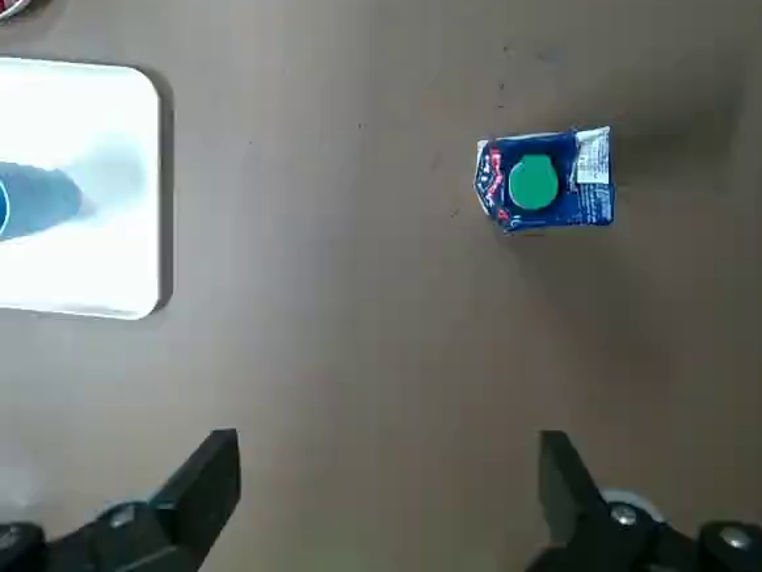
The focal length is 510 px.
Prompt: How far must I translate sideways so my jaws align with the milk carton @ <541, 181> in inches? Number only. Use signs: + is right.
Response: 3.4

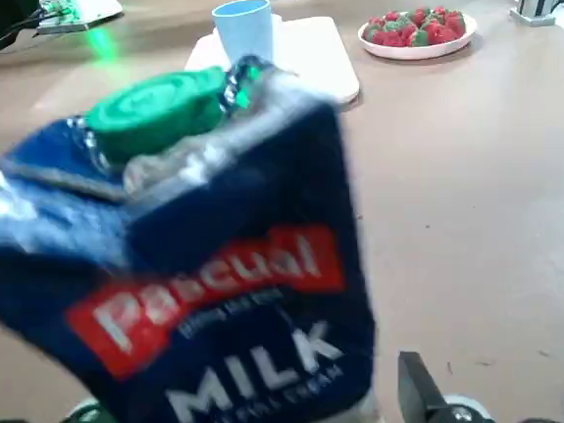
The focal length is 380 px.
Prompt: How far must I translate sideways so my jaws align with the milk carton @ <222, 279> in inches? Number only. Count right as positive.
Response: -0.4

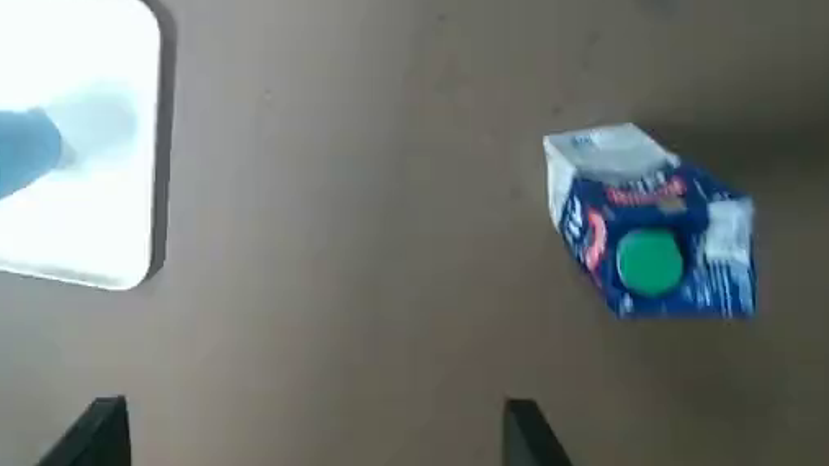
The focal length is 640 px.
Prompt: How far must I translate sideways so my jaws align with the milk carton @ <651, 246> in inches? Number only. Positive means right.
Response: 6.5

